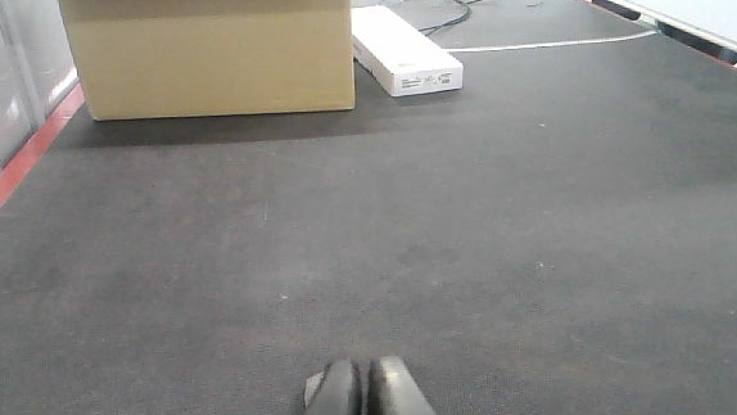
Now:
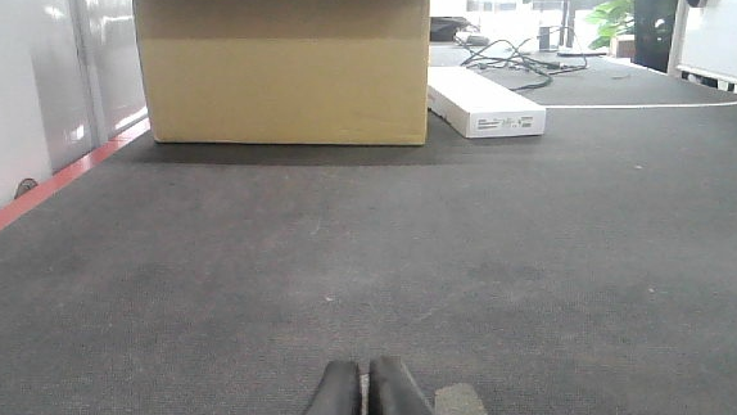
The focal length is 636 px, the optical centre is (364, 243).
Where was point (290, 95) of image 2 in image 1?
[223, 70]
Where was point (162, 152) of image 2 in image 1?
[103, 133]
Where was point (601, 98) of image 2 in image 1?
[515, 35]
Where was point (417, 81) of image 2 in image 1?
[343, 52]
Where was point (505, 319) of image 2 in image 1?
[427, 304]
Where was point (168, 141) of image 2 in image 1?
[107, 120]
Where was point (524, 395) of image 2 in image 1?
[442, 374]
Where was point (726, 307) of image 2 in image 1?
[597, 277]
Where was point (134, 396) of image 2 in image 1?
[139, 406]
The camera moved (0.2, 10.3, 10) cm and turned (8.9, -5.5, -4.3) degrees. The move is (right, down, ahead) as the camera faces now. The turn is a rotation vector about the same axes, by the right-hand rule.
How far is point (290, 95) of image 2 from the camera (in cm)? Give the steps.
In image 1: (223, 70)
Lens distortion: small
Without the rotation = (223, 70) rotated by (-8.9, 5.5, 4.3) degrees = (298, 167)
Disparity in y = 167 - 95 = 72 px
Pixels from centre = 167 - 243 = -76 px
Depth = (focal length * move down - pixels from centre * move ahead) / disparity = (636 * 10.3 - (-76) * 10) / 72 = (6550.8 - (-760)) / 72 = 7310.8 / 72 = 101.5 cm
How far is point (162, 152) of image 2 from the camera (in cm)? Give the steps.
In image 1: (103, 133)
Lens distortion: small
Without the rotation = (103, 133) rotated by (-8.9, 5.5, 4.3) degrees = (180, 219)
Disparity in y = 219 - 152 = 67 px
Pixels from centre = 219 - 243 = -24 px
Depth = (focal length * move down - pixels from centre * move ahead) / disparity = (636 * 10.3 - (-24) * 10) / 67 = (6550.8 - (-240)) / 67 = 6790.8 / 67 = 101.4 cm
